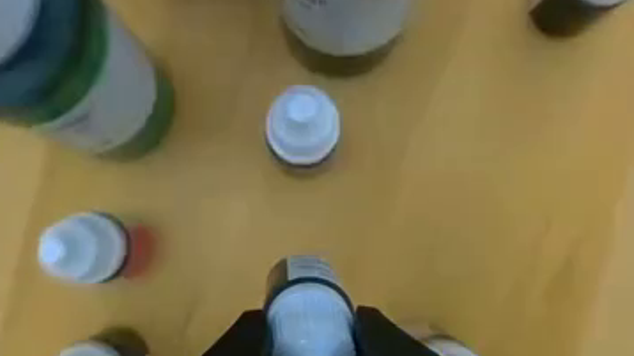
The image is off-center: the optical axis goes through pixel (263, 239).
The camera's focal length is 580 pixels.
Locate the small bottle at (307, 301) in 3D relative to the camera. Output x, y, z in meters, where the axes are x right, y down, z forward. 0.008, 0.011, 0.100
